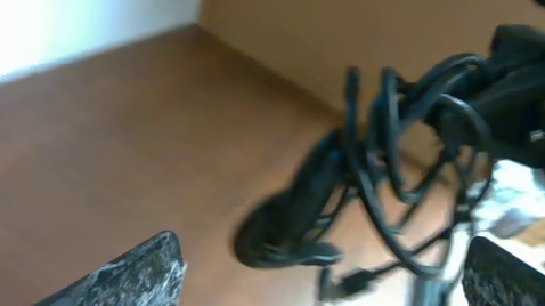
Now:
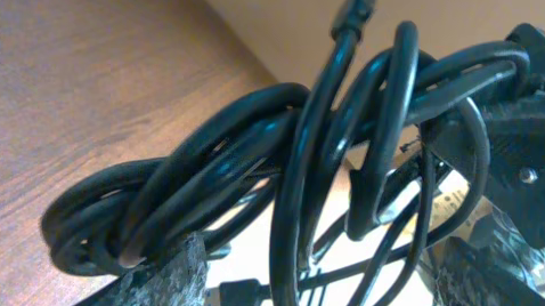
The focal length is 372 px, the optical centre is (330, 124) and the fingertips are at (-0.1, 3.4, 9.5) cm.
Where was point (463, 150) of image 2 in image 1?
[467, 130]
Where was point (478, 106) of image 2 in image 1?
[460, 98]
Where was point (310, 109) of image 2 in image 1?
[348, 140]
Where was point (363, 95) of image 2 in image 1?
[374, 122]
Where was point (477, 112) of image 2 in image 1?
[458, 102]
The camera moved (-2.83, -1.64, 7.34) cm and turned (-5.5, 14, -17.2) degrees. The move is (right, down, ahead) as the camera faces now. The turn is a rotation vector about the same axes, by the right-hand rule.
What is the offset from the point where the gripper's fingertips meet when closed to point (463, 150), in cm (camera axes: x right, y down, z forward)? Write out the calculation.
Same point in image 1: (467, 130)
Lens distortion: small
Without the rotation = (467, 130) rotated by (5.5, -14, 17.2) degrees = (369, 120)
Shift in x = 369 - 463 = -94 px
Pixels from centre = 369 - 330 = 39 px
Depth = (focal length · move right - pixels from centre · move ahead) / shift = (372 · (-2.83) - 39 · 7.34) / (-94) = (-1052.76 - 286.26) / (-94) = -1339.02 / (-94) = 14.2 cm
Right of the camera = (x - centre x) · depth / focal length = (463 - 330) · 14.2 / 372 = 5.1 cm
Down from the camera = (y - centre y) · depth / focal length = (150 - 124) · 14.2 / 372 = 1.0 cm
From the fingertips = (right, down, depth) - fingertips = (5.1, 1.0, 14.2) - (-0.1, 3.4, 9.5) = (5.2, -2.4, 4.7) cm
Between the fingers? no
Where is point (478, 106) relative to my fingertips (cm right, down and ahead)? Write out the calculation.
Same point in image 1: (460, 98)
Lens distortion: small
Without the rotation = (460, 98) rotated by (5.5, -14, 17.2) degrees = (373, 89)
Shift in x = 373 - 478 = -105 px
Pixels from centre = 373 - 330 = 43 px
Depth = (focal length · move right - pixels from centre · move ahead) / shift = (372 · (-2.83) - 43 · 7.34) / (-105) = (-1052.76 - 315.62) / (-105) = -1368.38 / (-105) = 13.0 cm
Right of the camera = (x - centre x) · depth / focal length = (478 - 330) · 13.0 / 372 = 5.2 cm
Down from the camera = (y - centre y) · depth / focal length = (106 - 124) · 13.0 / 372 = -0.6 cm
From the fingertips = (right, down, depth) - fingertips = (5.2, -0.6, 13.0) - (-0.1, 3.4, 9.5) = (5.3, -4.0, 3.5) cm
Between the fingers? no
